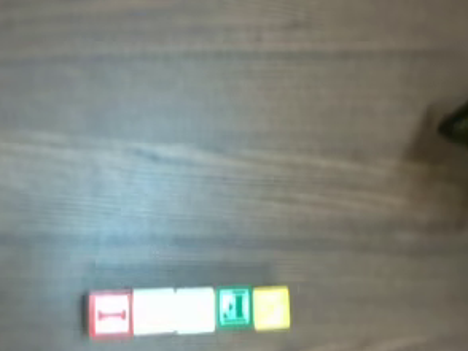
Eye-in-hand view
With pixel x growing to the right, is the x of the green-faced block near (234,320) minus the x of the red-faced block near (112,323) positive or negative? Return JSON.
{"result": "positive"}

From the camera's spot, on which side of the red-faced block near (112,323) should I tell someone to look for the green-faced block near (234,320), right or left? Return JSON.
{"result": "right"}

